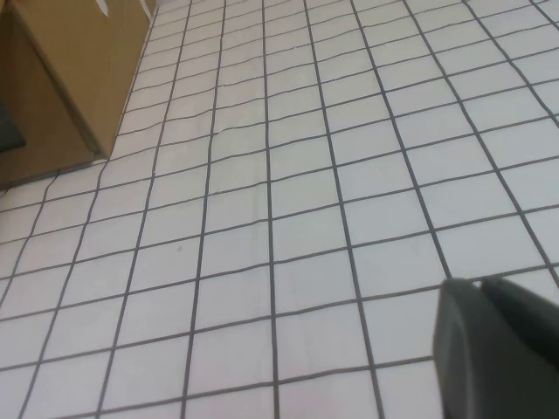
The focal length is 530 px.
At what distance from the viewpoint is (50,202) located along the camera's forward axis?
0.438 metres

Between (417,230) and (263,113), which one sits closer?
(417,230)

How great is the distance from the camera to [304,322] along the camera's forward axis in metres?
0.283

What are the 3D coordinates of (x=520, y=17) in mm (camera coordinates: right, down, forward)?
(211, -169, 454)

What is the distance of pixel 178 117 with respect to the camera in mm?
483

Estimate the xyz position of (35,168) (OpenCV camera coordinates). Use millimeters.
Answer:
(-203, -40, 457)

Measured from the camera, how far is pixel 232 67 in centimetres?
52.9

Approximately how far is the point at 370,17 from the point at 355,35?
0.035m

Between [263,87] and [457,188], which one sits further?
[263,87]

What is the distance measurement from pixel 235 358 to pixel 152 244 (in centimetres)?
12.0

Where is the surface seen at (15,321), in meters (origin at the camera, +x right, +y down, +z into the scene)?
(-0.167, 0.069, 0.346)

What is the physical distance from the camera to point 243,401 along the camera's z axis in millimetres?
260

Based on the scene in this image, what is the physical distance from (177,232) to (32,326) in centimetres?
10.8

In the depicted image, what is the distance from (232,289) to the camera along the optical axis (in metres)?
0.315

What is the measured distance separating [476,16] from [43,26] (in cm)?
36.3

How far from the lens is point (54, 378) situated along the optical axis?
303 mm

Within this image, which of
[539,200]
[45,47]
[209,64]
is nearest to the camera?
[539,200]

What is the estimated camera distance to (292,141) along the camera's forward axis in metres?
0.409

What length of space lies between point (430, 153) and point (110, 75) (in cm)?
31.0

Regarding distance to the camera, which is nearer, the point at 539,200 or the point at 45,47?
the point at 539,200

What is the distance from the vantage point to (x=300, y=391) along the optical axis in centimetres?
25.6

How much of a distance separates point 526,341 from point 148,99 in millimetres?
493

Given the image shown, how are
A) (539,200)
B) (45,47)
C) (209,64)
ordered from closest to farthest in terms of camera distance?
(539,200), (45,47), (209,64)
